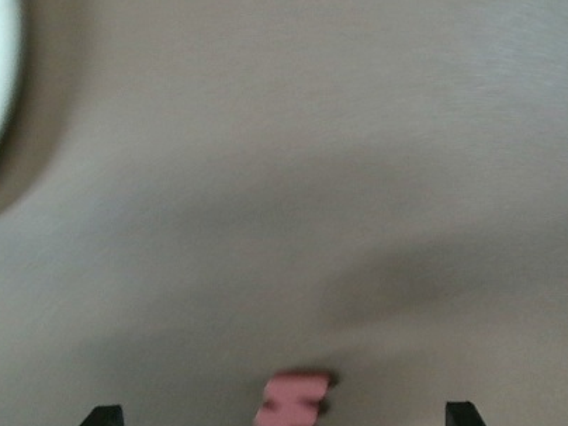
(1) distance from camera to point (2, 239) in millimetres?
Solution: Point (2, 239) sits about 244 mm away.
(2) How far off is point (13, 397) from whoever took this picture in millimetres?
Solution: Roughly 255 mm from the viewpoint.
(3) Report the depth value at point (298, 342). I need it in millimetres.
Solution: 228 mm or so.
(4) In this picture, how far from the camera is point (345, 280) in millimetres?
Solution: About 220 mm from the camera.
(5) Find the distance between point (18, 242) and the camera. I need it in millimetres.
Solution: Close to 243 mm.
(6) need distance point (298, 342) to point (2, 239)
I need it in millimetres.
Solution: ~136 mm
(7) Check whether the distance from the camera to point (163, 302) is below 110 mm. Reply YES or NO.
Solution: NO
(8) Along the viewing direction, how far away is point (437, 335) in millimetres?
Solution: I'd say 217 mm.
